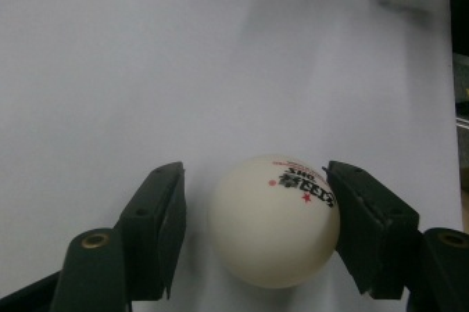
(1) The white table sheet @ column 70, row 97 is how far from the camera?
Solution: Roughly 14.0 cm.
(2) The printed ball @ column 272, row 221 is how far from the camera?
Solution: Roughly 7.1 cm.
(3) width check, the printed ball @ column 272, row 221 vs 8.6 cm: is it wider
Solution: no
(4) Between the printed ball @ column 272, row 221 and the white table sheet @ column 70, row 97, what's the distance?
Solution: The distance is about 11.7 cm.
